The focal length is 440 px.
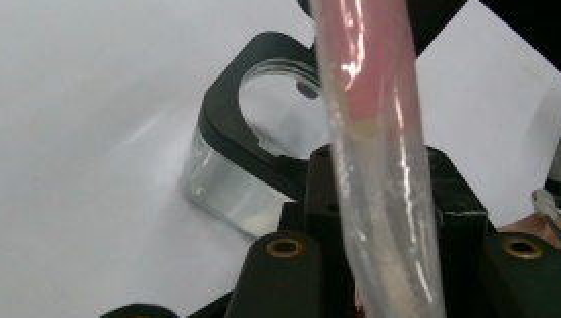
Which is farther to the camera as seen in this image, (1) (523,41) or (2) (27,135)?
(1) (523,41)

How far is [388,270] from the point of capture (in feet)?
0.242

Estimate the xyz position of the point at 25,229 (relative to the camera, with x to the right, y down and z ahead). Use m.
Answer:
(-0.122, 0.034, 0.226)

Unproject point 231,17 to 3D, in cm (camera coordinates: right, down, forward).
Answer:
(-3.4, -10.3, 33.1)

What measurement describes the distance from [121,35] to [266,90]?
97mm

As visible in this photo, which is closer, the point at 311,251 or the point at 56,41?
the point at 311,251

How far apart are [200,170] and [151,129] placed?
0.059m

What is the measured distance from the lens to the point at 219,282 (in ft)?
0.795

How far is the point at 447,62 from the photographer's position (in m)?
0.390

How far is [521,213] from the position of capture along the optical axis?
0.339 metres

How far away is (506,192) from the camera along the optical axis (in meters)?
0.343

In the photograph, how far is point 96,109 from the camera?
26.5 cm

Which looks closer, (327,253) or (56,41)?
(327,253)

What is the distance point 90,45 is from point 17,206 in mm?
107

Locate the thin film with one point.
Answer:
(378,133)

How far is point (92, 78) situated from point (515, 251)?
0.850 feet

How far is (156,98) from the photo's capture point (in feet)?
0.923

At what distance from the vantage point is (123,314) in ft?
0.213
